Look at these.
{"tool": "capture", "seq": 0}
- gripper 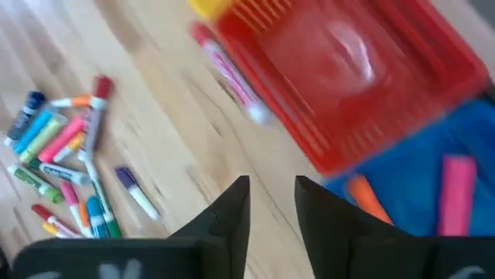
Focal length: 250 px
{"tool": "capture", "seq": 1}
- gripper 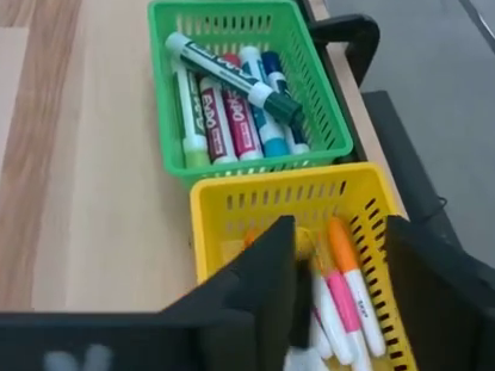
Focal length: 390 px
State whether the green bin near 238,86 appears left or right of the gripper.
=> left
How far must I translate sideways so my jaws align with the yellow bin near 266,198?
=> 3.2 centimeters to the left
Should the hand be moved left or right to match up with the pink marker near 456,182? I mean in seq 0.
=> right
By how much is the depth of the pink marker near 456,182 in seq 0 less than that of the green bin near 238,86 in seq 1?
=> 9.8 centimeters
